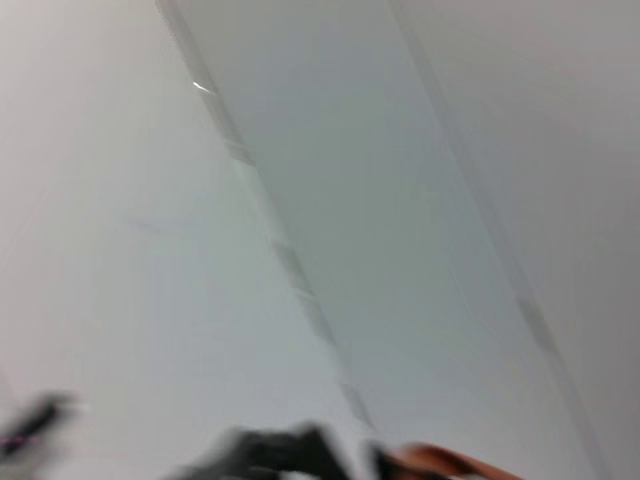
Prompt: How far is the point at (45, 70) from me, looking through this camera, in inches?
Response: Estimated at 28.6 in.

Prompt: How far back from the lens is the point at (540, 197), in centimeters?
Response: About 55.8 cm.

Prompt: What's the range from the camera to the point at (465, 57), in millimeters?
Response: 563 mm from the camera.

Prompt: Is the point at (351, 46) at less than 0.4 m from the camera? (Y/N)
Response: N.

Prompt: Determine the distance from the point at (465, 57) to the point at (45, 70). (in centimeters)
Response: It comes to 49.0 cm.

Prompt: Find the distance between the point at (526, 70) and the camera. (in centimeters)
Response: 54.2 cm or so.

